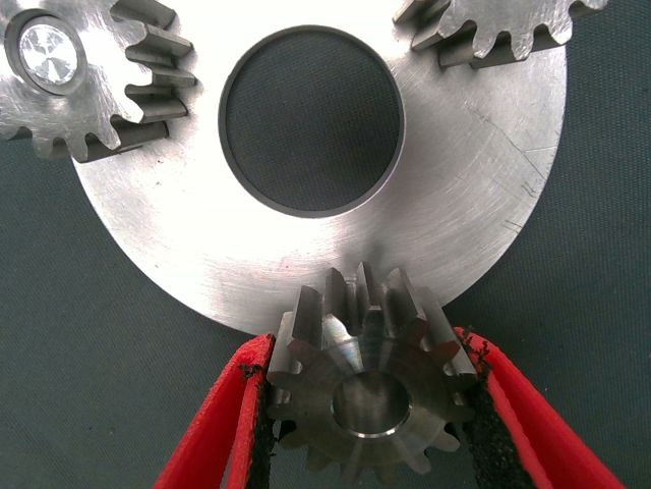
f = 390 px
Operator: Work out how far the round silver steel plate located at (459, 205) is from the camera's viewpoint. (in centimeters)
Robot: I'd say 11.4 centimeters.
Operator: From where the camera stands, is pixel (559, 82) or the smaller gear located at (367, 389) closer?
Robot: The smaller gear located at (367, 389) is nearer the lens.
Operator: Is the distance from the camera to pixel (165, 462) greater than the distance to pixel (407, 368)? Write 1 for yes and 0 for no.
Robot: 1
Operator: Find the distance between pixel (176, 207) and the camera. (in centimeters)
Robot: The depth is 11.3 centimeters.
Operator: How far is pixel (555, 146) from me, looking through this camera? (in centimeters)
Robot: Pixel (555, 146) sits about 10.7 centimeters away.
